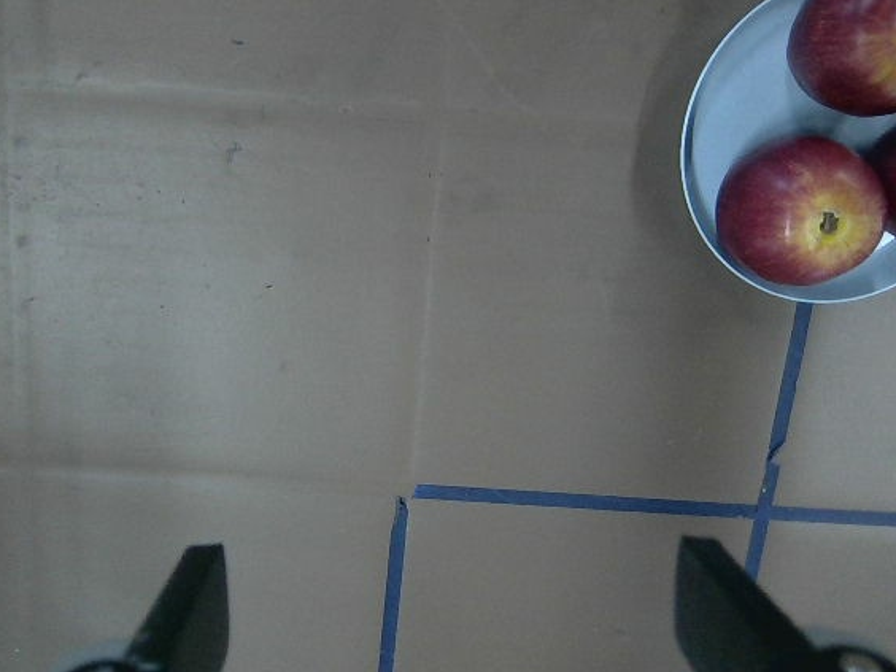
The gripper lines up with the apple seen at x=799, y=212 by moving to the right.
To come in line with the gripper, the plate seen at x=747, y=102 has to travel across the image to the left.
The vertical direction in the picture that takes the plate seen at x=747, y=102 to the apple seen at x=799, y=212 is down.
